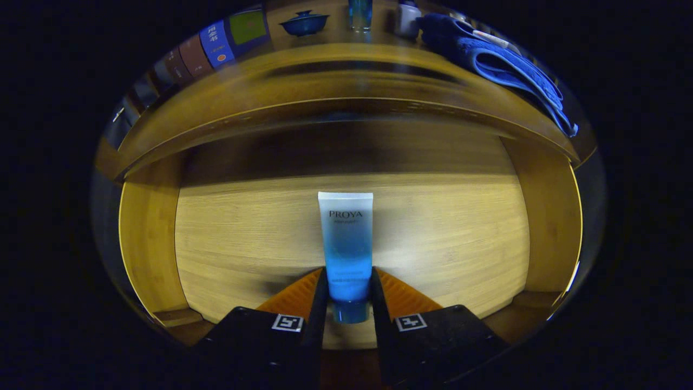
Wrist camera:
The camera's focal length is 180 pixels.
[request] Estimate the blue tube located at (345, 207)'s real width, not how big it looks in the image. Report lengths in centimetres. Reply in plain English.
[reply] Measured across, the blue tube located at (345, 207) comes to 3.4cm.
